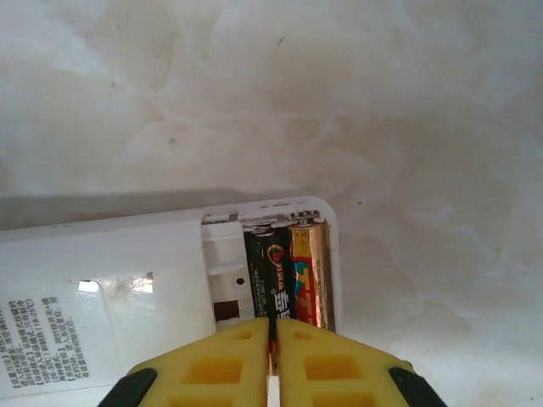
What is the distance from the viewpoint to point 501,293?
10.4 centimetres

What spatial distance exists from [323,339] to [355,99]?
62 mm

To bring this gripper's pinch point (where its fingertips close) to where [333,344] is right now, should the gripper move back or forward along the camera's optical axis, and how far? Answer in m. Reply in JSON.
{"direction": "back", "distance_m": 0.020}

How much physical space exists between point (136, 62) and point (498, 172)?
105mm

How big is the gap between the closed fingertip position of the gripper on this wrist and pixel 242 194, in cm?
4.0

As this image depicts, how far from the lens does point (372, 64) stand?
88mm

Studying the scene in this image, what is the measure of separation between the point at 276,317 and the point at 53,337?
5.8cm

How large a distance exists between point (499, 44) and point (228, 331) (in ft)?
0.334

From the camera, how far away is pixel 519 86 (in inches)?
3.53

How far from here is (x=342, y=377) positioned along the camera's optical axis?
72 millimetres

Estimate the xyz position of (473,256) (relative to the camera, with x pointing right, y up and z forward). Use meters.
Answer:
(0.062, -0.015, 0.101)

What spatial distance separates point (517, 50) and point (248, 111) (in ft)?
0.240

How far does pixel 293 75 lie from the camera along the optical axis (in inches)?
3.48

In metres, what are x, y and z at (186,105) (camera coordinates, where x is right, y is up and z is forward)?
(-0.023, 0.027, 0.090)

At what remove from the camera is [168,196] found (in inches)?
3.77

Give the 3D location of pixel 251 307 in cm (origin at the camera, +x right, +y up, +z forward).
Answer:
(-0.5, -2.6, 8.8)

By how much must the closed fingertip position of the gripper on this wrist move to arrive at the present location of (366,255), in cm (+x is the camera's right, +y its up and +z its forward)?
(2.8, 2.1, 0.7)

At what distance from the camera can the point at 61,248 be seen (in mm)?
81

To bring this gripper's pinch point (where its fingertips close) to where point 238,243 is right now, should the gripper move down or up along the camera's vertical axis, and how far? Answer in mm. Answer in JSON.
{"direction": "up", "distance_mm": 26}

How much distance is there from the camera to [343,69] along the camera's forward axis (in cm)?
8.8

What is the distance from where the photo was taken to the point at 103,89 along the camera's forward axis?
0.089 metres

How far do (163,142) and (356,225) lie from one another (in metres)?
0.060
